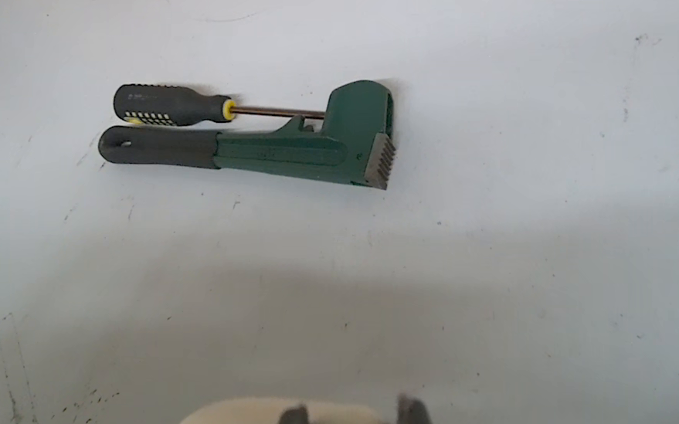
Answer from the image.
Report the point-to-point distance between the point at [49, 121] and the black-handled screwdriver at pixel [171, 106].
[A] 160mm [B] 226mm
[A]
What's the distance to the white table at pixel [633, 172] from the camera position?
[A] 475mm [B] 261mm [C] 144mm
[B]
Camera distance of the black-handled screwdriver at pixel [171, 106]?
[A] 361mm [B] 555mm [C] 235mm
[A]
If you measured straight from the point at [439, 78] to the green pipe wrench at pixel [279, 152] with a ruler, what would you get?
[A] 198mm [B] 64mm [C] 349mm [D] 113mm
[D]
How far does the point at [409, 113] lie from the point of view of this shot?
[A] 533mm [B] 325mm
[B]
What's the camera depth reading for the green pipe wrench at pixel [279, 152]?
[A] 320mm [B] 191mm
[A]
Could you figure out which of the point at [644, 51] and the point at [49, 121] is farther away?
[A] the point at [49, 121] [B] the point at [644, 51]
[A]
